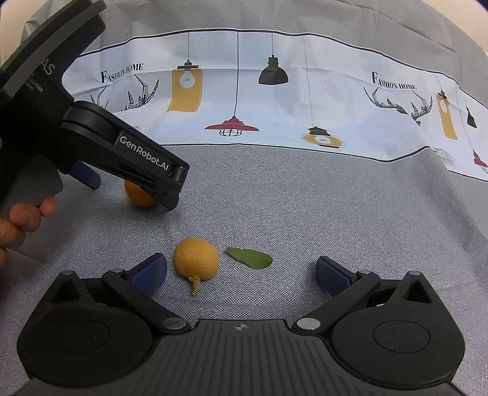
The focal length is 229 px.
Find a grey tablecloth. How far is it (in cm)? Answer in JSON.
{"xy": [305, 198], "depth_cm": 20.6}
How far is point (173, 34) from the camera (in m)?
0.350
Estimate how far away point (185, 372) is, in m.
0.039
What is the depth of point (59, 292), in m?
0.062
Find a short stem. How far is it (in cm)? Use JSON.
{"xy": [196, 286], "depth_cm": 12.9}
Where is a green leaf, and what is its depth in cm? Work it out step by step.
Pixel: (249, 258)
Edge pixels: (226, 253), (271, 263)
Span in pixels = √((271 − 226)² + (263 − 253)²) = 46 px
Actual span ≈ 3.1 cm
Distance = focal length × actual span / span in pixels = 229 × 3.1 / 46 = 15.4 cm
